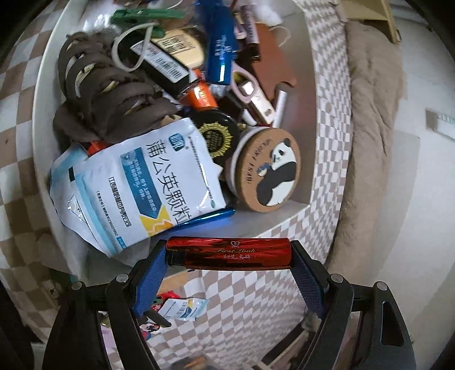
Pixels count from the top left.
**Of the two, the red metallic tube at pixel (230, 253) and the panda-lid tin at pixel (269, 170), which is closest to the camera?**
the red metallic tube

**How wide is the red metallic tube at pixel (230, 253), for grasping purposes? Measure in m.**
0.021 m

